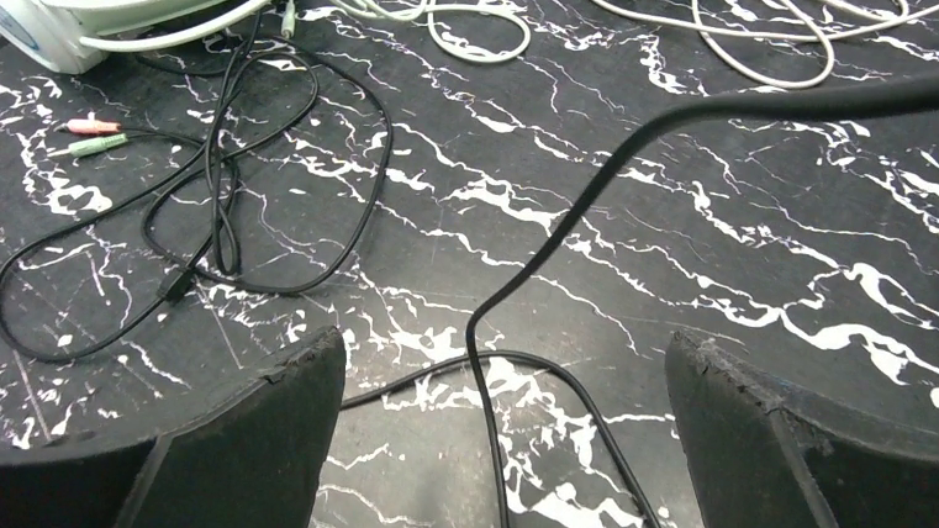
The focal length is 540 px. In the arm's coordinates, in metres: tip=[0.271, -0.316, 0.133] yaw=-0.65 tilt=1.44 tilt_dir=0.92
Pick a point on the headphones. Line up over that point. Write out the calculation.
Headphones: at (67, 12)
Going straight down, the gripper lands at: (507, 448)
Gap right in the picture ~ -0.268 m
Gap up in the picture ~ 0.240 m
Picture right, in the arm's axes = (cos(yaw), sin(yaw)) = (cos(-0.65), sin(-0.65)) = (0.796, -0.605)
Picture up, in the arm's axes = (-sin(yaw), cos(yaw)) = (0.605, 0.796)
Move = gap right * picture right + gap up * picture up = -0.268 * (0.796, -0.605) + 0.240 * (0.605, 0.796) = (-0.068, 0.353) m
New position = tip + move = (0.271, -0.316) + (-0.068, 0.353) = (0.203, 0.037) m
Distance to move = sqrt((-0.068)**2 + 0.353**2) = 0.359 m
Already lined up (within 0.02 m)? 0.359 >= 0.02, so no
